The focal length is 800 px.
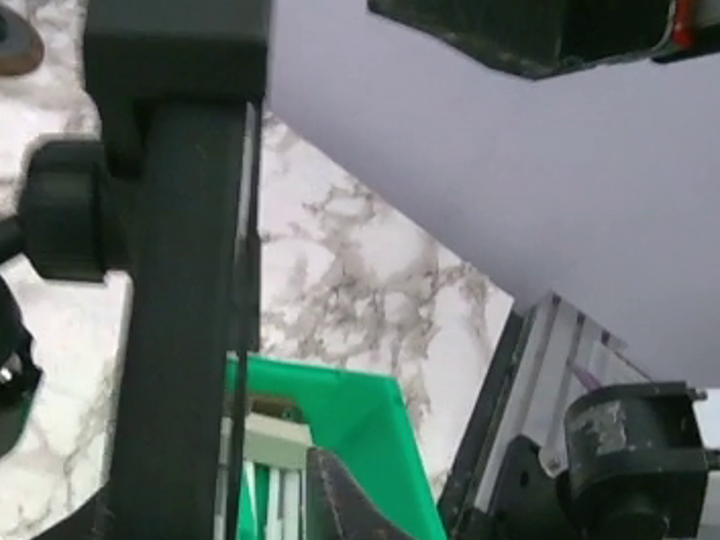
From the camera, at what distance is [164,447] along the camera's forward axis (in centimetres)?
8.3

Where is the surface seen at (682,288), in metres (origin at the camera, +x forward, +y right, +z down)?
(0.745, 0.284, 0.019)

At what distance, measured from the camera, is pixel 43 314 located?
45.3 centimetres

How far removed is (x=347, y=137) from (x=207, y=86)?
26.74 inches

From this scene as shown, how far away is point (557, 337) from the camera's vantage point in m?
0.75

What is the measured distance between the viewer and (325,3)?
0.72 meters

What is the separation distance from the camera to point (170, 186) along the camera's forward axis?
10.0 cm

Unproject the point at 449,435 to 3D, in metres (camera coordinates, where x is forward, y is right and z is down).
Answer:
(0.579, 0.064, 0.120)

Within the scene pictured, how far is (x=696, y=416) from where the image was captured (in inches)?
17.68

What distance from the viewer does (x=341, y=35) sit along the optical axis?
2.407ft

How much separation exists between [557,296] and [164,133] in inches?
28.23

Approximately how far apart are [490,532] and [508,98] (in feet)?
1.22

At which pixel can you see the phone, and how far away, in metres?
(176, 398), 0.086 metres

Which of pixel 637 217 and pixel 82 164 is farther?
pixel 637 217

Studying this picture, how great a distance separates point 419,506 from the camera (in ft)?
1.34

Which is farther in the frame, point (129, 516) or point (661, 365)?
point (661, 365)

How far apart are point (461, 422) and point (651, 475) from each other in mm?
187

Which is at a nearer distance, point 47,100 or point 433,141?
point 47,100
